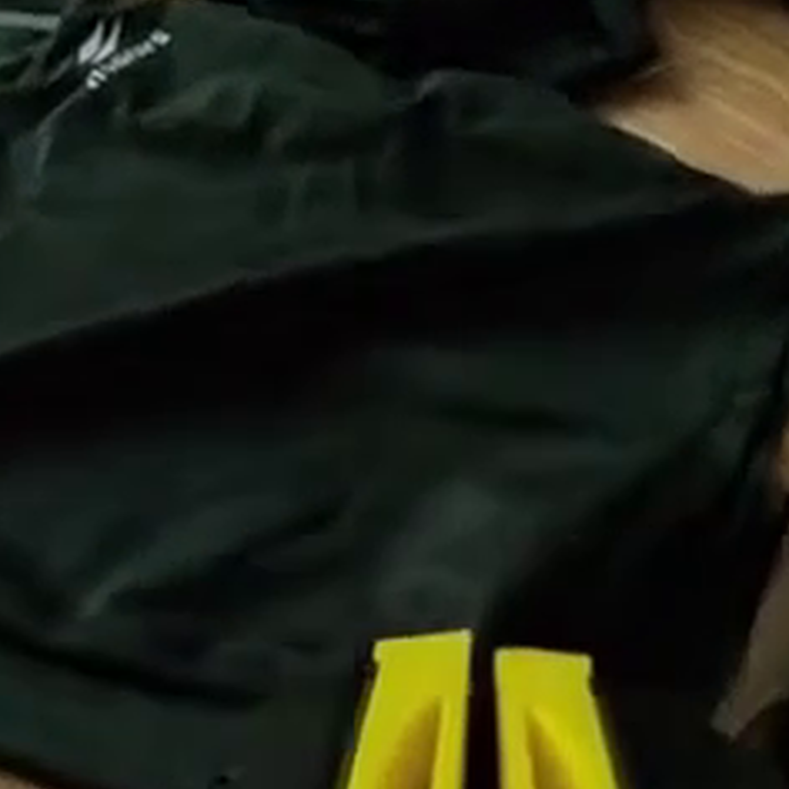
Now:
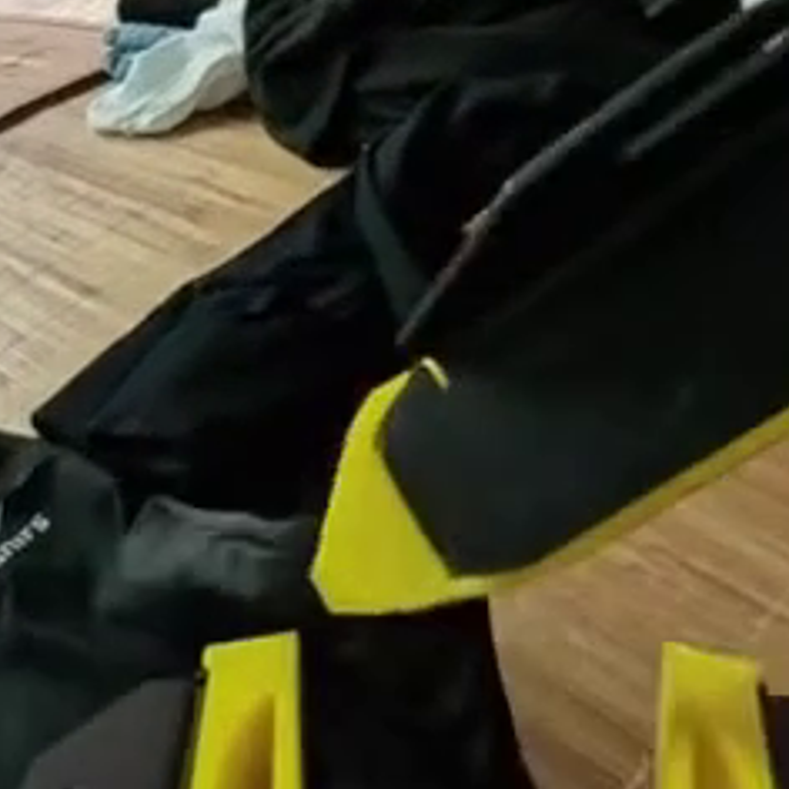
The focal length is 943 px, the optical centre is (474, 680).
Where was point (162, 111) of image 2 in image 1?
out of view
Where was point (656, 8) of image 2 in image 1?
out of view
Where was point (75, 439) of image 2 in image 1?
out of view
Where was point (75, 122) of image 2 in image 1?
out of view
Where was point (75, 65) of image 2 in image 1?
out of view
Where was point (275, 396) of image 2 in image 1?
out of view
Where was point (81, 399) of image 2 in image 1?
out of view
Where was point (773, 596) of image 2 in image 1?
out of view
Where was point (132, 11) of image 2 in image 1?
out of view
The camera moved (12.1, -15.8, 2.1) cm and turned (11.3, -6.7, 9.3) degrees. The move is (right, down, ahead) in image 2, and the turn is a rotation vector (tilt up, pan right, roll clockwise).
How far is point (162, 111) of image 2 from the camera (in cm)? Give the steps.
In image 1: out of view, so can't triangulate
Estimated depth ≈ 96.4 cm
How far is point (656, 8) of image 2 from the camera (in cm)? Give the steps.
In image 1: out of view, so can't triangulate
Estimated depth ≈ 73.2 cm
